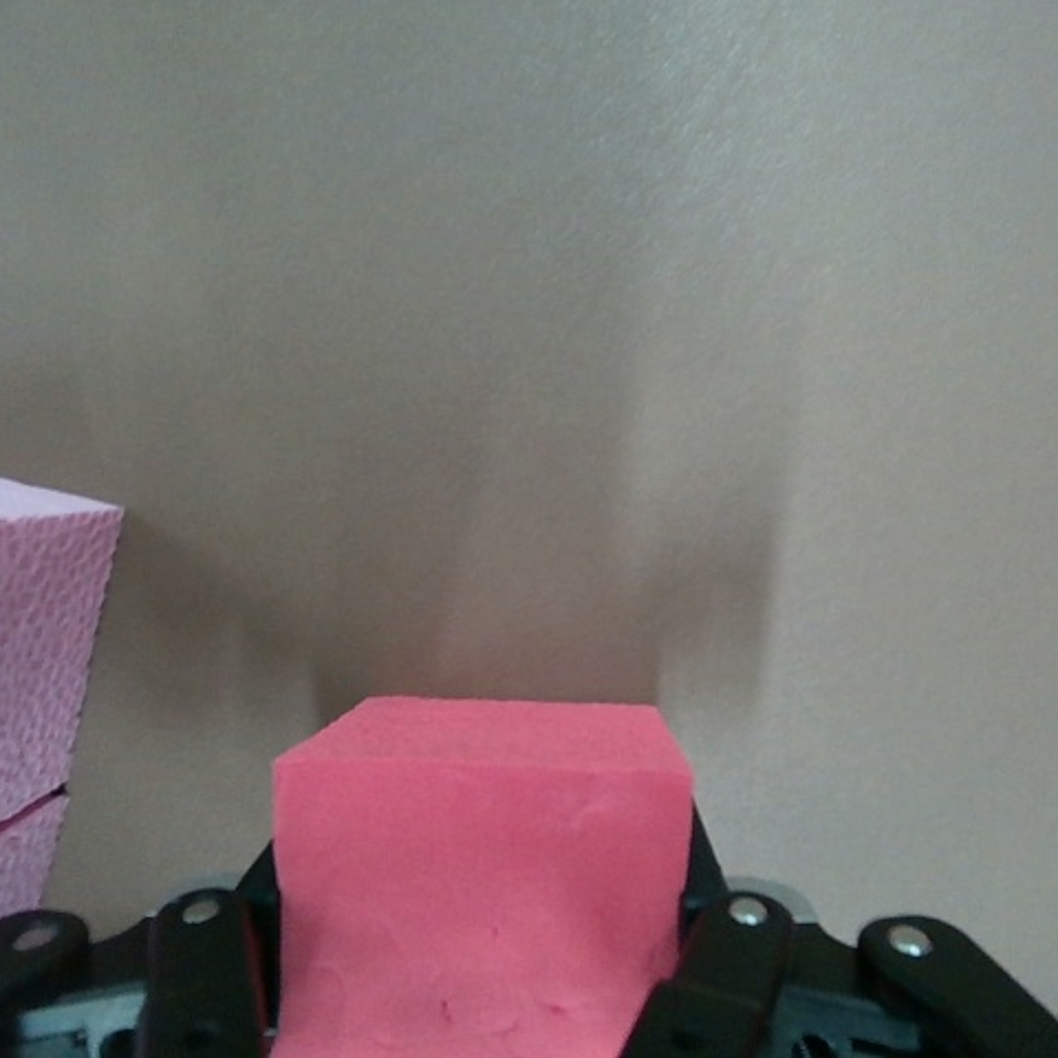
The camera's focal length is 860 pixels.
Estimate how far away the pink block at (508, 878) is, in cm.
12.0
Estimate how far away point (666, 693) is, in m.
0.177
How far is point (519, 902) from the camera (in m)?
0.117
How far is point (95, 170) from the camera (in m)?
0.165
